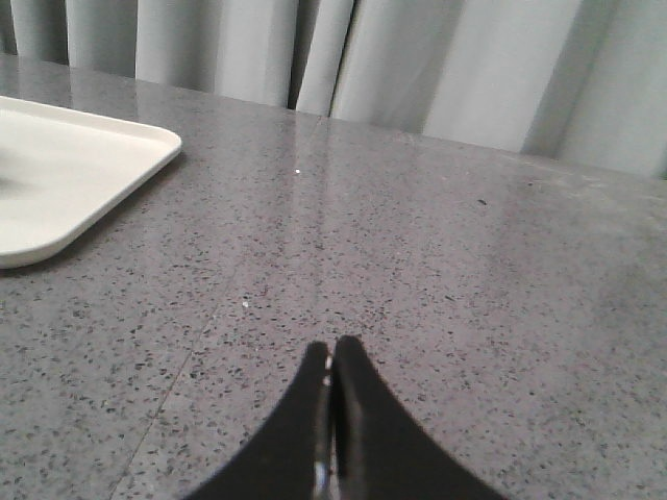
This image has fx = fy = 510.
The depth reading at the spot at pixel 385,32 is 57.1 cm.
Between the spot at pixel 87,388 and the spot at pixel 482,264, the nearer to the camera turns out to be the spot at pixel 87,388.
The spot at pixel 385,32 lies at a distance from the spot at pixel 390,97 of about 7.5 cm.
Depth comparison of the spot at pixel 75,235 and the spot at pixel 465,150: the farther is the spot at pixel 465,150.
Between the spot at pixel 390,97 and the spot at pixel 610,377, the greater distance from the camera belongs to the spot at pixel 390,97.
